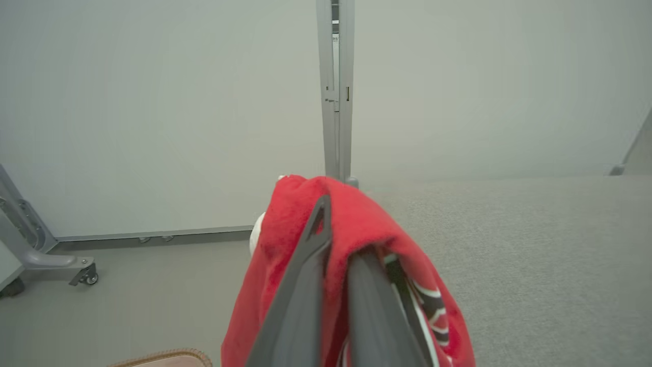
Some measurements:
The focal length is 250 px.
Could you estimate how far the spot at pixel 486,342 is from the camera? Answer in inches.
About 8.9 in.
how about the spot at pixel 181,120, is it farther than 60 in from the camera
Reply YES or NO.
NO.
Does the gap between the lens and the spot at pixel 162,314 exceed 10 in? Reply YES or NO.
YES.
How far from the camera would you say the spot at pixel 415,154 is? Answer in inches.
About 29.8 in.
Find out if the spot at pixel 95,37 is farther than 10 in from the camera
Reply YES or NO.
YES.
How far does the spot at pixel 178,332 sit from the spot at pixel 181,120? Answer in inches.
About 22.2 in.
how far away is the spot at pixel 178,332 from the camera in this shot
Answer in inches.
About 25.0 in.
